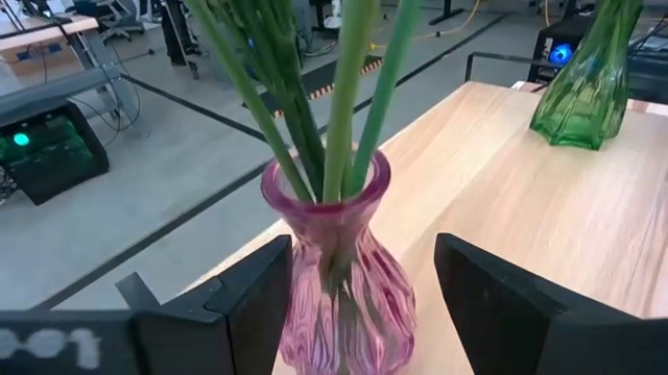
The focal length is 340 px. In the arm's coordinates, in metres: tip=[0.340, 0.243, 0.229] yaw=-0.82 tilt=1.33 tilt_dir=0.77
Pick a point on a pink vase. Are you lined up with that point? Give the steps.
Pink vase: at (349, 328)
Where the gripper would land if lowered vertically: (367, 249)
Gap right in the picture ≈ -0.008 m
Gap up in the picture ≈ -0.013 m
Picture right, in the arm's axes = (cos(yaw), sin(yaw)) = (cos(-0.82), sin(-0.82)) = (0.682, -0.731)
Picture up, in the arm's axes = (-sin(yaw), cos(yaw)) = (0.731, 0.682)
Move = gap right · picture right + gap up · picture up = -0.008 · (0.682, -0.731) + (-0.013) · (0.731, 0.682) = (-0.015, -0.003) m
New position = tip + move = (0.340, 0.243) + (-0.015, -0.003) = (0.325, 0.240) m
Distance to move = √((-0.015)² + (-0.003)²) = 0.015 m
Lined up (within 0.02 m)? 0.015 < 0.02, so yes
